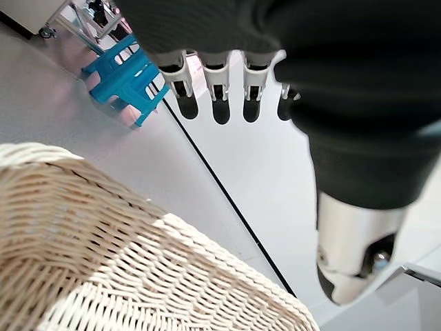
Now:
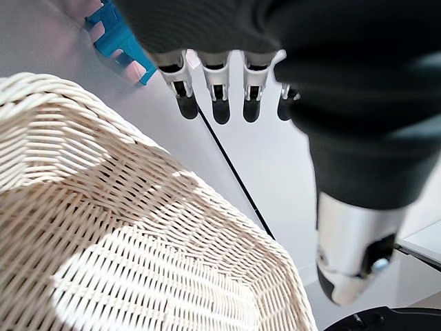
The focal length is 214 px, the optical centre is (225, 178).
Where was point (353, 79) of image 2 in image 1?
on the gripper
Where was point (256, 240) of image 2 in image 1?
[270, 298]
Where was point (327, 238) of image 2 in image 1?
on the gripper
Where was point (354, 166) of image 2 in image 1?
on the gripper
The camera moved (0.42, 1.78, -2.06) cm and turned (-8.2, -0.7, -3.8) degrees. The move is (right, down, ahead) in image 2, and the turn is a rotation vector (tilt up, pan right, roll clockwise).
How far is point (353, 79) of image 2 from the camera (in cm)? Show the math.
Match in image 1: it moves with the camera, so can't triangulate
Depth by eye: about 4.6 cm
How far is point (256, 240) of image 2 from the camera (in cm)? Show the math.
Match in image 1: (270, 298)
Lens distortion: small
With the camera's turn undone = (270, 298) rotated by (8.2, 0.7, 3.8) degrees = (263, 263)
Shift in y = 263 - 240 = 23 px
Pixels from centre = 263 - 178 = 85 px
Depth = (focal length * move down - pixels from centre * move ahead) / shift = (214 * 1.78 - 85 * (-2.06)) / 23 = (380.92 - (-175.1)) / 23 = 556.02 / 23 = 24.2 cm
